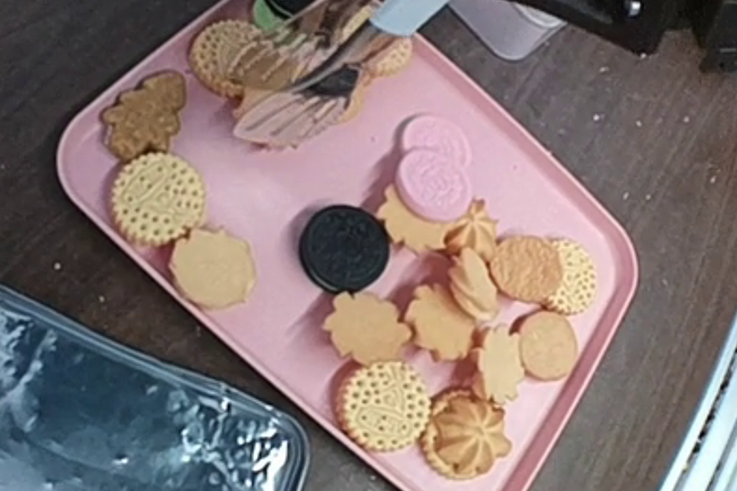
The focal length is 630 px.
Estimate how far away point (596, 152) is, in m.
0.414
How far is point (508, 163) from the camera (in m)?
0.381
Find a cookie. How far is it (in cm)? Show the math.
Pixel: (381, 406)
Edge pixels: (382, 363), (382, 452)
Size in pixels = 452 − 363 = 89 px
Actual size ≈ 4.4 cm
Depth = focal length × actual size ÷ size in pixels = 630 × 4.4 ÷ 89 = 31.1 cm
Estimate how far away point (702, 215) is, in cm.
43.4
